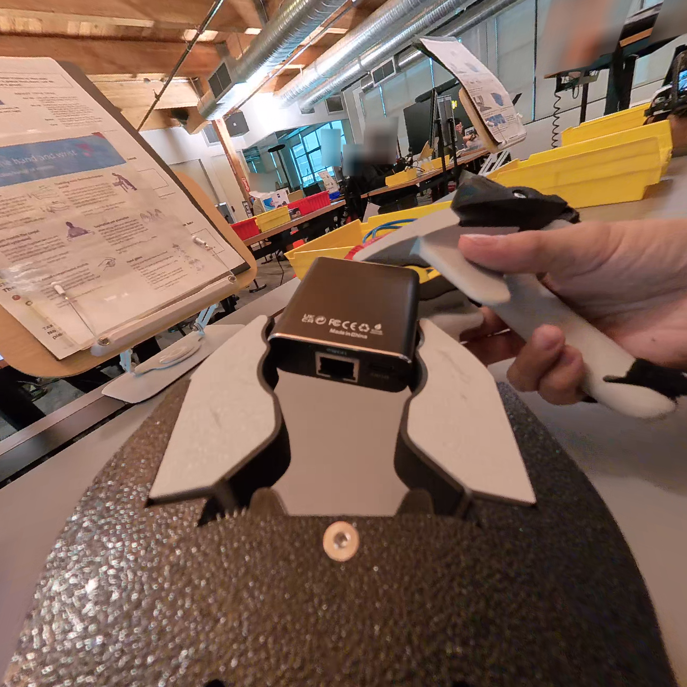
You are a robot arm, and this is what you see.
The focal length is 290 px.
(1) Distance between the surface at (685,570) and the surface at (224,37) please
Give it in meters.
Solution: 6.875 m
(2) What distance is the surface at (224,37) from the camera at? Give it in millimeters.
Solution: 4516 mm
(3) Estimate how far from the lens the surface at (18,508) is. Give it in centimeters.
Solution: 29.5 cm
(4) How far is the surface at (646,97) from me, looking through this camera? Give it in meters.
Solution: 4.213 m
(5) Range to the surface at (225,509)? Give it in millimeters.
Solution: 63 mm
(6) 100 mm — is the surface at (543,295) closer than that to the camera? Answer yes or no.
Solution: no
